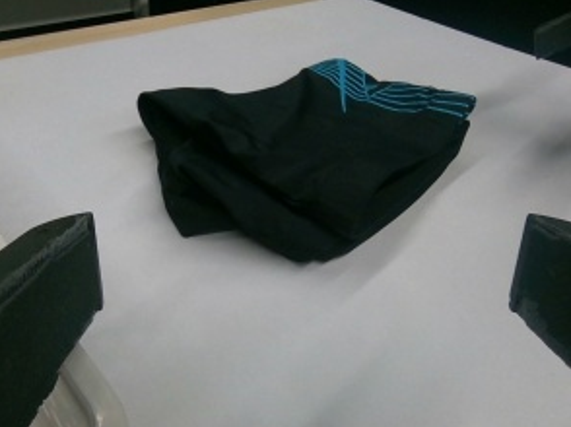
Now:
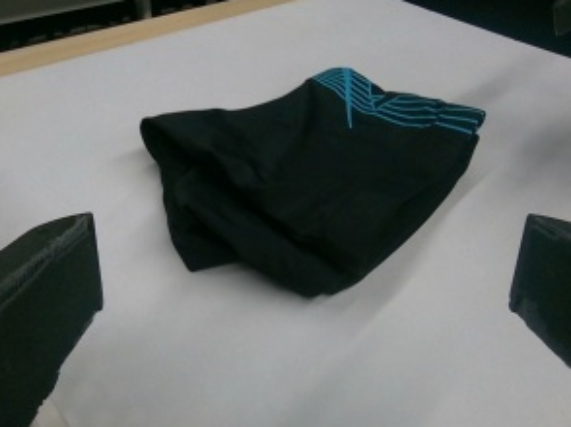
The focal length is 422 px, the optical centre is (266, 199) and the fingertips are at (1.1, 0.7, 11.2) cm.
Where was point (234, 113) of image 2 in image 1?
[231, 96]
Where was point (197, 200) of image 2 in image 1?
[191, 162]
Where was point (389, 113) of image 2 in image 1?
[381, 100]
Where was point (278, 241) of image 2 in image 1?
[272, 205]
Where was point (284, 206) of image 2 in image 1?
[278, 172]
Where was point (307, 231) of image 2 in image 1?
[301, 196]
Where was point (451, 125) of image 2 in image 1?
[443, 109]
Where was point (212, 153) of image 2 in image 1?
[208, 123]
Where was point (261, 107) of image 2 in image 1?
[258, 93]
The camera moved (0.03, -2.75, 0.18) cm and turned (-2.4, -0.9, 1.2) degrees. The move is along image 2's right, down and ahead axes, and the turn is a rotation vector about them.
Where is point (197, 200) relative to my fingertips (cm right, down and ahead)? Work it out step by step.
Same point in image 1: (191, 162)
Lens distortion: small
Corrected for the turn = (191, 162) rotated by (2.4, 0.9, -1.2) degrees = (197, 146)
Shift in y = 146 − 200 = -54 px
Pixels from centre = 146 − 199 = -53 px
Depth = (focal length × move down − pixels from centre × move ahead) / shift = (422 × (-2.75) − (-53) × 0.18) / (-54) = (-1160.5 − (-9.54)) / (-54) = -1150.96 / (-54) = 21.3 cm
Right of the camera = (x − centre x) × depth / focal length = (197 − 266) × 21.3 / 422 = -3.5 cm
Down from the camera = (y − centre y) × depth / focal length = (200 − 199) × 21.3 / 422 = 0.1 cm
From the fingertips = (right, down, depth) − fingertips = (-3.5, 0.1, 21.3) − (1.1, 0.7, 11.2) = (-4.6, -0.6, 10.1) cm
Would the fingertips close on that exact spot? no
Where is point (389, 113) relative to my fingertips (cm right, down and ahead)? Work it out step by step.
Same point in image 1: (381, 100)
Lens distortion: small
Corrected for the turn = (381, 100) rotated by (2.4, 0.9, -1.2) degrees = (387, 78)
Shift in y = 78 − 113 = -35 px
Pixels from centre = 78 − 199 = -121 px
Depth = (focal length × move down − pixels from centre × move ahead) / shift = (422 × (-2.75) − (-121) × 0.18) / (-35) = (-1160.5 − (-21.78)) / (-35) = -1138.72 / (-35) = 32.5 cm
Right of the camera = (x − centre x) × depth / focal length = (389 − 266) × 32.5 / 422 = 9.5 cm
Down from the camera = (y − centre y) × depth / focal length = (113 − 199) × 32.5 / 422 = -6.6 cm
From the fingertips = (right, down, depth) − fingertips = (9.5, -6.6, 32.5) − (1.1, 0.7, 11.2) = (8.4, -7.3, 21.3) cm
Would the fingertips close on that exact spot? no
